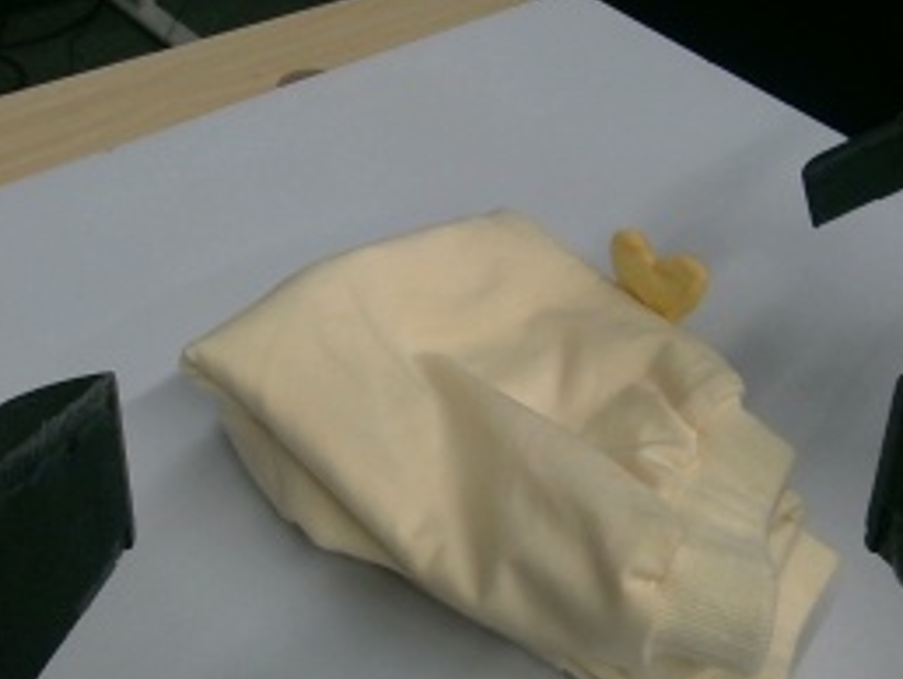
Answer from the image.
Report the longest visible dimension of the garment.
20.8 cm
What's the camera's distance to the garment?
22.6 cm
